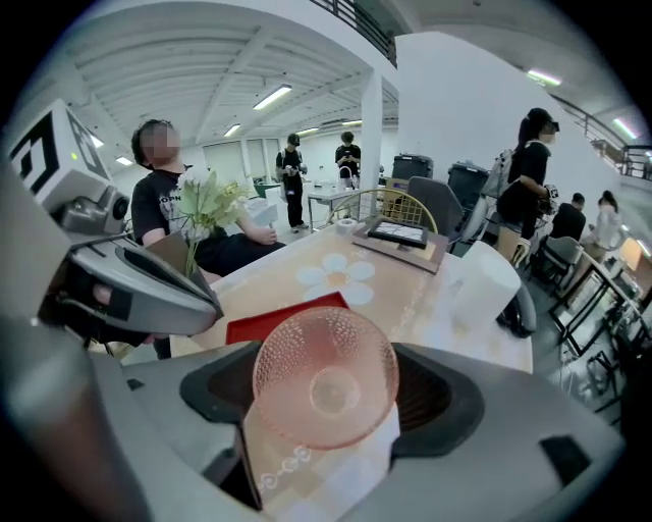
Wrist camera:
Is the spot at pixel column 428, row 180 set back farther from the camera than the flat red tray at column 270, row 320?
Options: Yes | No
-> Yes
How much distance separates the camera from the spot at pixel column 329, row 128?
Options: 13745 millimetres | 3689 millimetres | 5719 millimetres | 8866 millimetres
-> 3689 millimetres
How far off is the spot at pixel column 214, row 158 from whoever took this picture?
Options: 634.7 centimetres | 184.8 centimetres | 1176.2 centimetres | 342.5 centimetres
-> 342.5 centimetres
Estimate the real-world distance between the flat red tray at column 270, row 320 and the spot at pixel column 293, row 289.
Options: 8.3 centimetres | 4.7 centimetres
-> 8.3 centimetres
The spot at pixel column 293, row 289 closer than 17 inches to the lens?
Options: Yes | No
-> Yes
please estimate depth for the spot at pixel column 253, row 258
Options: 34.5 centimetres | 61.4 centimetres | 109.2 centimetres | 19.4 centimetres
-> 61.4 centimetres
